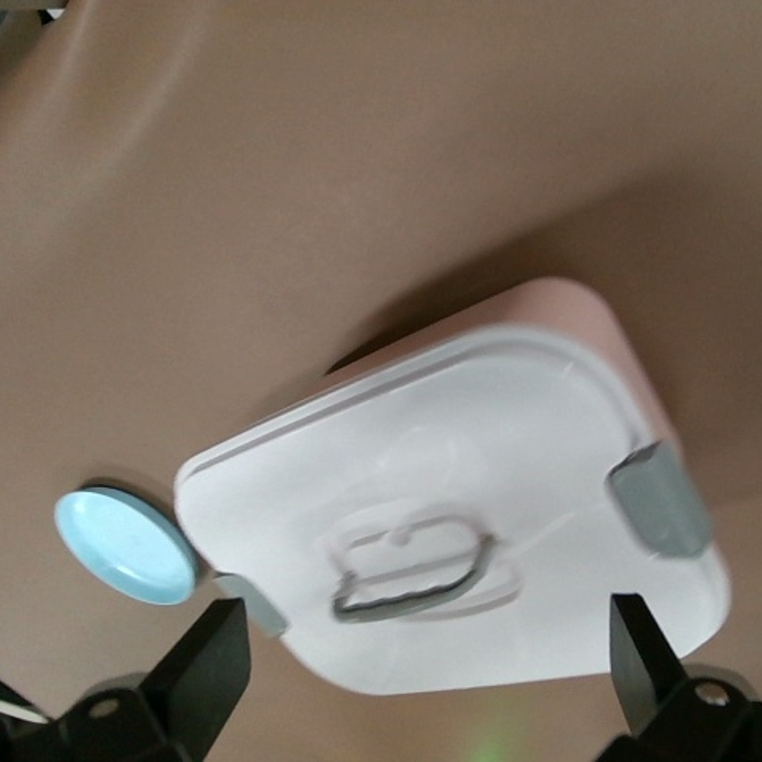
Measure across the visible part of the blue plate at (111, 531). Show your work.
True size ≈ 18.4 cm
Edge pixels: (69, 494), (188, 596)
Apparent size = sqrt((188 - 69)^2 + (596 - 494)^2) = 157 px
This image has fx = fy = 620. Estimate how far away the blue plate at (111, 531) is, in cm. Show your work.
Distance from the camera = focal length * true size / apparent size = 620 * 18.4 / 157 = 72.7 cm
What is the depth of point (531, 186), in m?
0.39
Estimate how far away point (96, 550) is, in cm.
76.6
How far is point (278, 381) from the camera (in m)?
0.54
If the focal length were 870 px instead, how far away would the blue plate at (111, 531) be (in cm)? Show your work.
Distance from the camera = focal length * true size / apparent size = 870 * 18.4 / 157 = 102.0 cm
